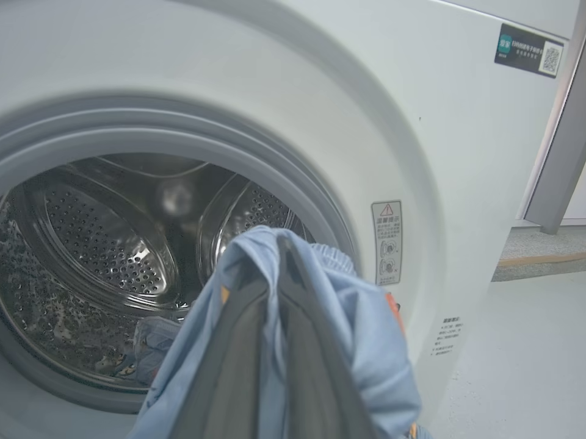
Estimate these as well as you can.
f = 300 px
Roughly how far is the point at [477, 130] from the point at [520, 353] in the actual scene, in inches? Answer in JSON. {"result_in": 42.5}
Roughly how far is the point at [297, 160] from the point at [355, 138] in the actual scene, in inches? Answer in JSON. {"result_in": 1.7}
Roughly how far is the point at [454, 338] from the point at [94, 250] in the actual scene, in inches? Answer in JSON. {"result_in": 23.5}
How far into the scene is the point at [477, 130], counting from the camera, in inches? Answer in JSON. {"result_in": 8.6}
